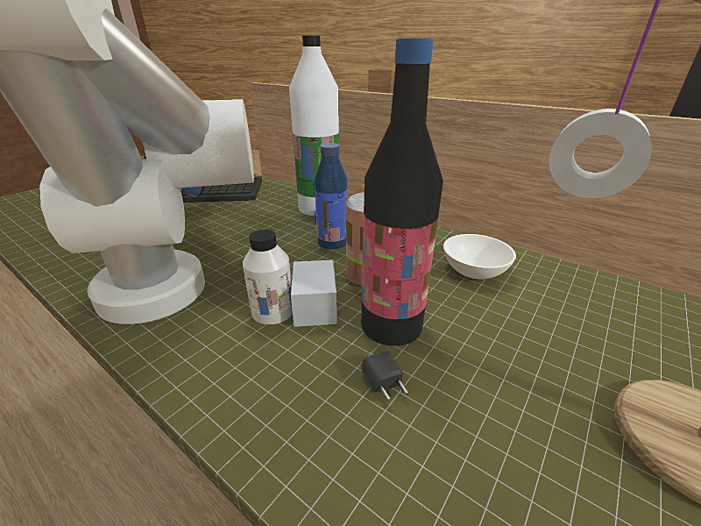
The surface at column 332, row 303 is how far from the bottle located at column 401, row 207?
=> About 15.8cm apart.
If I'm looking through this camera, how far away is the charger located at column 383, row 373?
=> 34.7cm or so.
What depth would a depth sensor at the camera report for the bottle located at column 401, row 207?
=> Roughly 32.2cm.
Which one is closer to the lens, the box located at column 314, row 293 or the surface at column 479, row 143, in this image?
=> The box located at column 314, row 293 is closest.
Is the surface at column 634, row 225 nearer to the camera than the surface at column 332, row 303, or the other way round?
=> Looks like the surface at column 332, row 303.
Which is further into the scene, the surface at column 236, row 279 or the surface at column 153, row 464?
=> Farther: the surface at column 153, row 464
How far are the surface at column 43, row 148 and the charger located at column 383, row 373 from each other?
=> About 38.2cm.
